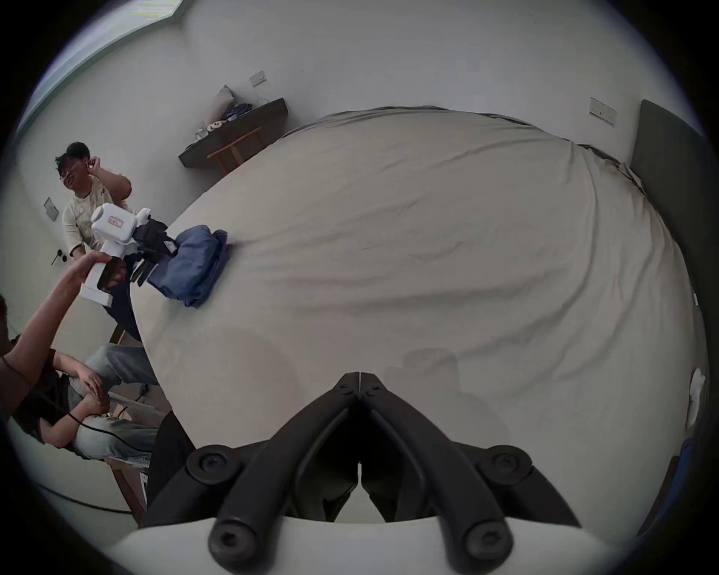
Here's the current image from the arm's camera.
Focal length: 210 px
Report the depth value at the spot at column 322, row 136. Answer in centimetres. approximately 76.3 cm
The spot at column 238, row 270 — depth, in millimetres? approximately 349 mm
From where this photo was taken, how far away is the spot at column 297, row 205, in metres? approximately 0.428 m
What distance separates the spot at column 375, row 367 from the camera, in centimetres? approximately 20.5 cm
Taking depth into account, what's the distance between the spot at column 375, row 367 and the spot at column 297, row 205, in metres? approximately 0.372 m
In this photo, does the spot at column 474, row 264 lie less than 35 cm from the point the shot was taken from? yes
